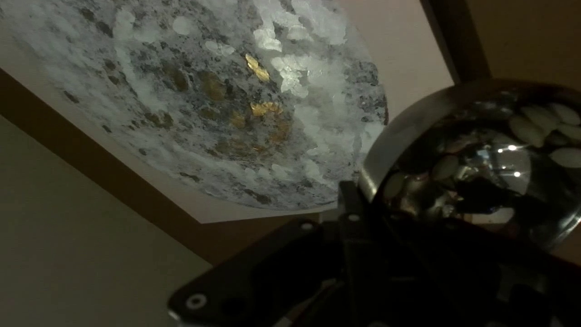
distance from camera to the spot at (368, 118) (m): 0.538
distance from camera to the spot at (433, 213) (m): 0.177
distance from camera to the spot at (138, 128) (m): 0.785
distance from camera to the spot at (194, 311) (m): 0.081
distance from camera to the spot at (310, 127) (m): 0.598
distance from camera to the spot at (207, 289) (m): 0.088
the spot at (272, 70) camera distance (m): 0.526
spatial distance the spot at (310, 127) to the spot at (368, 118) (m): 0.109
